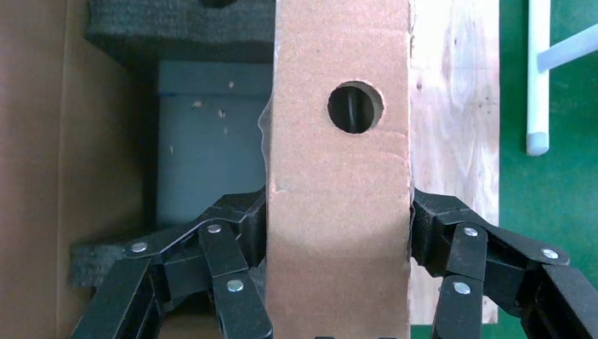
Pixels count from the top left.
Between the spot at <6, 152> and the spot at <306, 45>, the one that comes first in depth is the spot at <306, 45>.
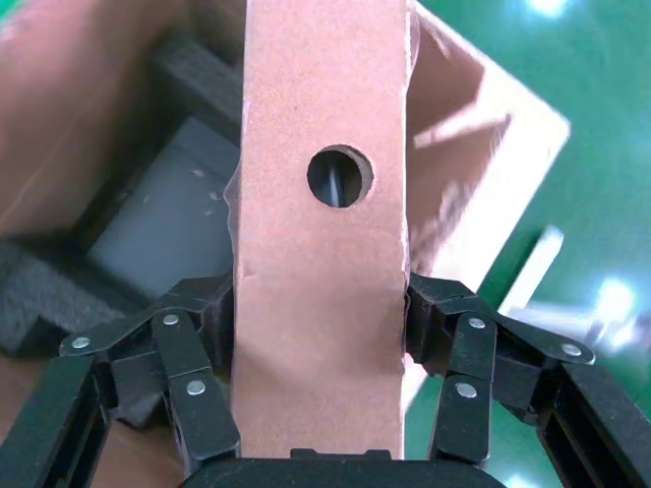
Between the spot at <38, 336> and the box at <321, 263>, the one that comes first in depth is the box at <321, 263>.
